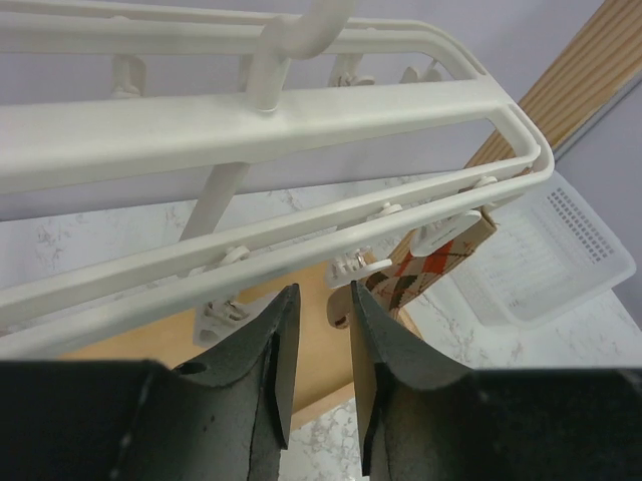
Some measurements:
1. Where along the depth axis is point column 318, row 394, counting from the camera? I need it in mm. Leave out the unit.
561
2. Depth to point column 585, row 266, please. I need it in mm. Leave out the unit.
788
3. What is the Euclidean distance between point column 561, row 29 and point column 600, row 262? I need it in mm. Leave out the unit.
438
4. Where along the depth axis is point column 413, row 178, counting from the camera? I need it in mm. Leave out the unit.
850
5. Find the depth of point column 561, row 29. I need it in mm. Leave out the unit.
623
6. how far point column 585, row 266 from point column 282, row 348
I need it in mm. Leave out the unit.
871
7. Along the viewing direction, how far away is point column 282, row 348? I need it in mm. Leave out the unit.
102
